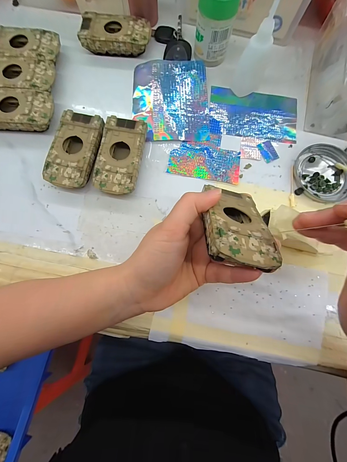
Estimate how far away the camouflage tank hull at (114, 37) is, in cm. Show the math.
Endpoints: (77, 32), (150, 39)
True size: about 10.4 cm
Size in the image = sqrt((150 - 77)^2 + (39 - 32)^2) = 73 px
Focal length: about 210 px
Distance from the camera = focal length * true size / size in the image = 210 * 10.4 / 73 = 29.9 cm
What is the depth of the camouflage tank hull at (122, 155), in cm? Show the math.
Endpoints: (128, 119), (111, 194)
True size: about 9.6 cm
Size in the image = sqrt((128 - 111)^2 + (194 - 119)^2) = 77 px
Distance from the camera = focal length * true size / size in the image = 210 * 9.6 / 77 = 26.2 cm
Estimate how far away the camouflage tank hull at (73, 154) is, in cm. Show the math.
Endpoints: (84, 114), (61, 187)
True size: about 9.6 cm
Size in the image = sqrt((84 - 61)^2 + (187 - 114)^2) = 77 px
Distance from the camera = focal length * true size / size in the image = 210 * 9.6 / 77 = 26.2 cm
